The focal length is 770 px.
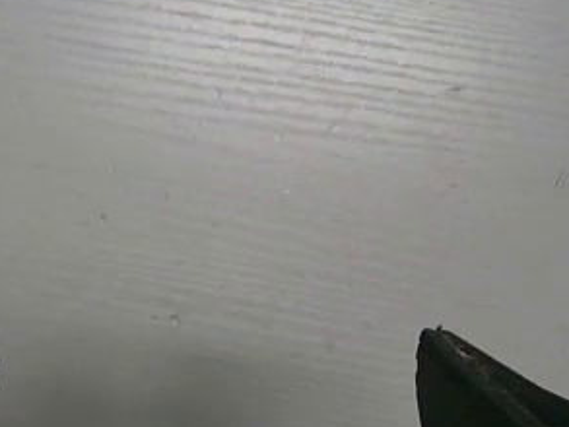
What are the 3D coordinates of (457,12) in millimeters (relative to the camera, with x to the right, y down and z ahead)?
(58, -68, 268)

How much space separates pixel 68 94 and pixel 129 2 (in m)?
0.04

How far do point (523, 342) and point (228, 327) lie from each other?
0.345ft

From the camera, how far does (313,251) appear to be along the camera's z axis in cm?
26.5

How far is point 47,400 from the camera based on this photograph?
0.841ft

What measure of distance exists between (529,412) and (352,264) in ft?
0.55

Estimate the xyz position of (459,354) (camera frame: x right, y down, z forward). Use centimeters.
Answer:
(2.8, 2.3, 12.6)

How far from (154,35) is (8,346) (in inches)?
4.60

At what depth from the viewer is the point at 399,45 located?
0.874 feet

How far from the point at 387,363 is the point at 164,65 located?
12.9cm

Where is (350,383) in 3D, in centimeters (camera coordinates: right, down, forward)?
(2.3, 6.0, 26.8)

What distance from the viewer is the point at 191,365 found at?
0.859ft

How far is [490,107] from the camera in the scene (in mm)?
271

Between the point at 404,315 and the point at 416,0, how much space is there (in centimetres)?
10.8

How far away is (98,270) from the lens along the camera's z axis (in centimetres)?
25.7

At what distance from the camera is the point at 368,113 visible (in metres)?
0.27

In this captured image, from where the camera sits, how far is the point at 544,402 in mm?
104

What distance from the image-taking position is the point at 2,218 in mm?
253
